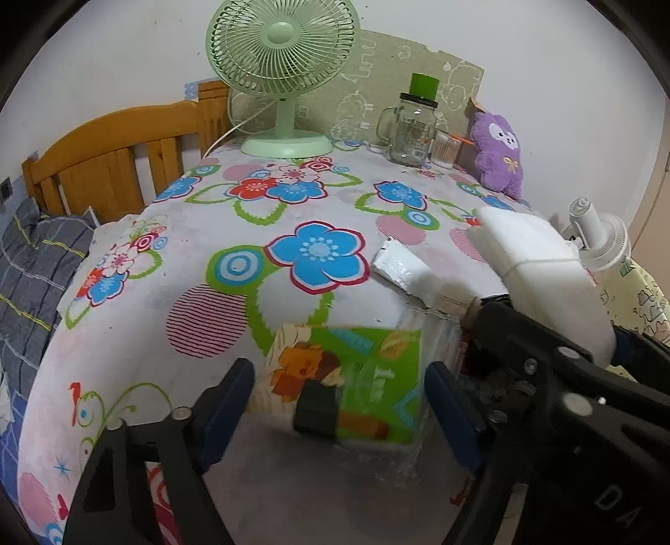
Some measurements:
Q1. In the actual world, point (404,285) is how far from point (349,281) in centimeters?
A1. 4.0

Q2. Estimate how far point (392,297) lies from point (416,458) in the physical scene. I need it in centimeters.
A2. 11.0

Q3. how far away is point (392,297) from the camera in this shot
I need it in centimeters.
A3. 18.2

